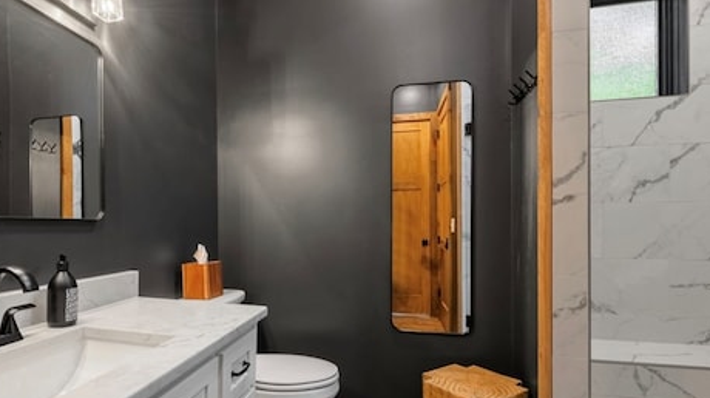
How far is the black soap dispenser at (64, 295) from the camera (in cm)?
114.0
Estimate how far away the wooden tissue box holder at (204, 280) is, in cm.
189.7
